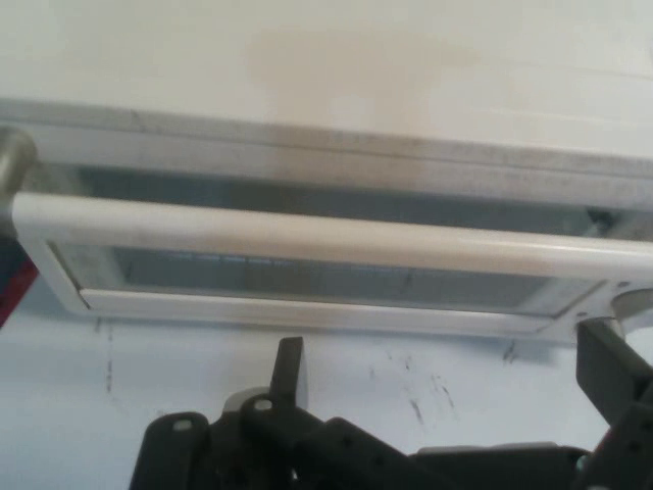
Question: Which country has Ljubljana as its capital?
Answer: Slovenia

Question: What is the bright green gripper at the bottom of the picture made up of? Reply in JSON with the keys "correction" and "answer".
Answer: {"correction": "The gripper is black, not bright green.", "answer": "It has dark jointed parts and fingers."}

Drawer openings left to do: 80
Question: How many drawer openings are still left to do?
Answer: 80 drawer openings

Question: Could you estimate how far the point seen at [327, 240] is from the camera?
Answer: 29.5 centimeters

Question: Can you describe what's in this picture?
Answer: A dark robot gripper is in front of a white surface with a long pale bar across it, a glassy panel behind the bar, and some dark scuff marks below.

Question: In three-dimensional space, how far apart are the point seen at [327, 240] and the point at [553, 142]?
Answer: 12.9 centimeters

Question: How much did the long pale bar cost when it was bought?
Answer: The photo can't show what the bar cost.

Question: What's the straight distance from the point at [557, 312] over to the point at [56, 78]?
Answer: 41.2 centimeters

